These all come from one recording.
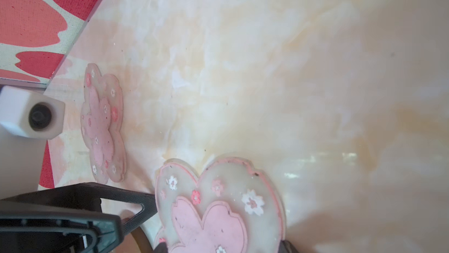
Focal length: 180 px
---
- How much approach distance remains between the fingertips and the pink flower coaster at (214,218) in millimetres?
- roughly 32 millimeters
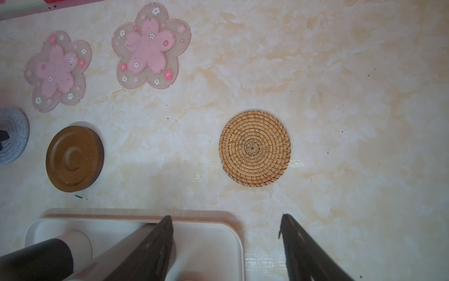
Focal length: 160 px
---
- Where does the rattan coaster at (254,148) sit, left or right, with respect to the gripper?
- right
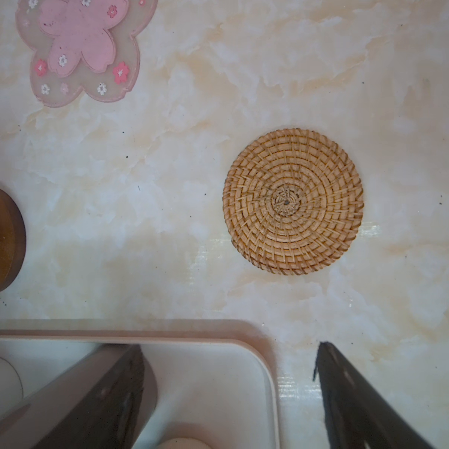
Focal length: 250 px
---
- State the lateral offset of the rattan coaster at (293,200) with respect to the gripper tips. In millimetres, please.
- 53 millimeters right
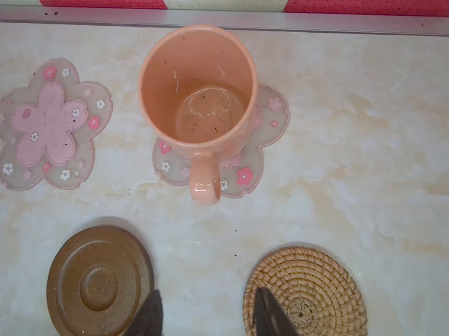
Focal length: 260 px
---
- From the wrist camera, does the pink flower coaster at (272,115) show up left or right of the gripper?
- right
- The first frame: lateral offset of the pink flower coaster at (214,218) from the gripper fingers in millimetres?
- 5 millimeters left
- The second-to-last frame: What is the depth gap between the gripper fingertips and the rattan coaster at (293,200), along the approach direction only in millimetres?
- roughly 119 millimeters
